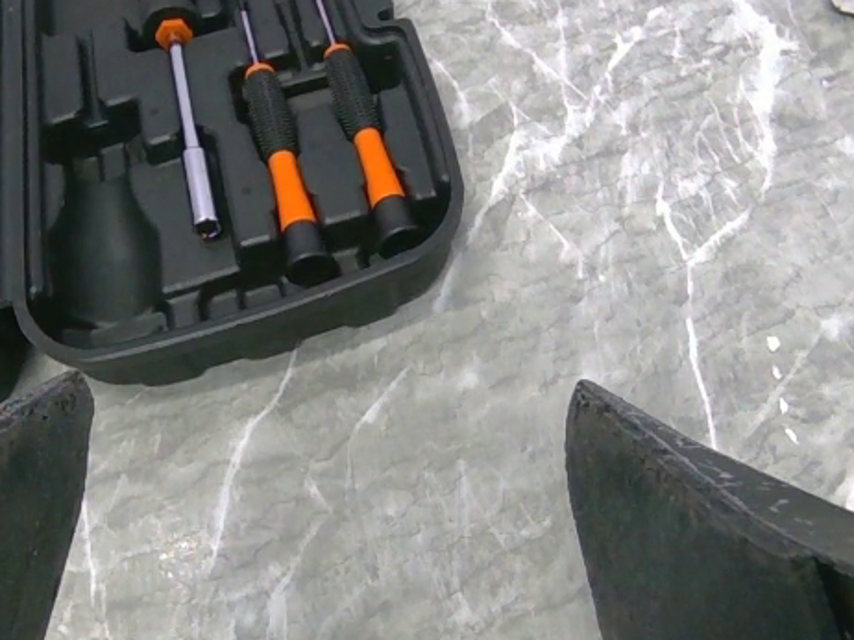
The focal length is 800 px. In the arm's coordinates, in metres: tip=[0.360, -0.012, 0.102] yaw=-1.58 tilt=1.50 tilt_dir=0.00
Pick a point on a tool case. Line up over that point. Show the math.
Tool case: pixel (48, 252)
Where the gripper would land: (383, 546)
Gap right in the image ≈ -0.105 m
Gap up in the image ≈ 0.089 m
Image right, in the arm's axes = (cos(yaw), sin(yaw)) = (cos(-1.58), sin(-1.58)) = (-0.009, -1.000)
Image up, in the arm's axes = (-sin(yaw), cos(yaw)) = (1.000, -0.009)
Move = gap right × image right + gap up × image up = -0.105 × (-0.009, -1.000) + 0.089 × (1.000, -0.009) = (0.090, 0.104) m
Goal = tip + move = (0.360, -0.012) + (0.090, 0.104) = (0.450, 0.092) m
Length of the move = √(0.090² + 0.104²) = 0.138 m
Lined up to begin with (within 0.02 m)? 0.138 ≥ 0.02, so no
